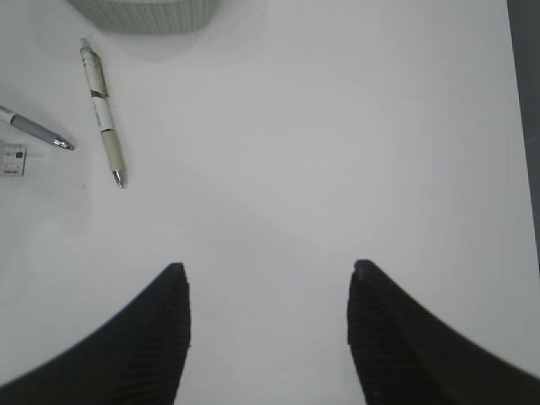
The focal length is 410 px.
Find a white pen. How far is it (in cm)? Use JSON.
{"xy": [90, 58], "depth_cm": 39.7}
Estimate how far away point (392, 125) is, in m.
0.432
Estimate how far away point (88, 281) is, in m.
0.376
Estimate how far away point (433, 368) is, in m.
0.069
